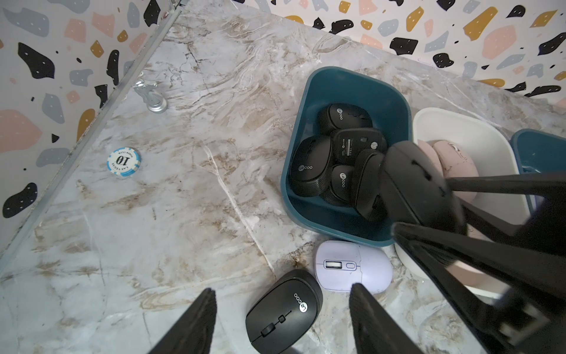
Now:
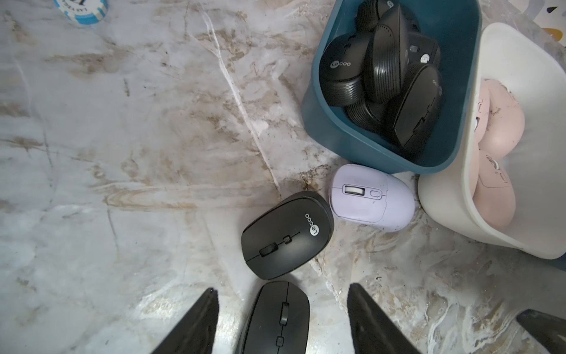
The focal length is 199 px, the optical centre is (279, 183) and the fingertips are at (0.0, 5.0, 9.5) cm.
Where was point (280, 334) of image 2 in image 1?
out of view
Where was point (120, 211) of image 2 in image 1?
[151, 312]
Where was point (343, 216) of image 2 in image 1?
[328, 288]
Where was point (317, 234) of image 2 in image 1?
[305, 310]
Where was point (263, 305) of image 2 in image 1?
out of view
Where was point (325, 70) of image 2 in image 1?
[295, 172]
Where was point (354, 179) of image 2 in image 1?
[332, 254]
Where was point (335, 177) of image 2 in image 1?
[317, 254]
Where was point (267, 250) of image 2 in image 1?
[267, 330]
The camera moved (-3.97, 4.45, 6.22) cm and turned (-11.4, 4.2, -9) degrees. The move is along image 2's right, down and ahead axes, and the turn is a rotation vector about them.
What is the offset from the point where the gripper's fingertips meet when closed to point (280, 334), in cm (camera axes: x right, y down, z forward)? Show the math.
Match in image 1: out of view, so can't triangulate
Depth ≈ 17.2 cm
Right of the camera ≈ 0.0 cm
Down from the camera ≈ 12.2 cm
From the fingertips = (right, down, depth) − fingertips = (0.0, 12.2, 17.2) − (0.0, 5.0, 9.5) = (0.0, 7.2, 7.7) cm
If I closed now, would that point be between the fingertips? no
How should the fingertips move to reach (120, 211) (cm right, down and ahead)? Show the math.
Match in image 1: (151, 312)
Lens distortion: small, but non-square pixels can throw off triangulation
Depth ≈ 17.8 cm
Right of the camera ≈ -14.3 cm
Down from the camera ≈ 2.2 cm
From the fingertips = (right, down, depth) − fingertips = (-14.3, 2.2, 17.8) − (0.0, 5.0, 9.5) = (-14.3, -2.8, 8.3) cm
If I closed now, would that point be between the fingertips? no
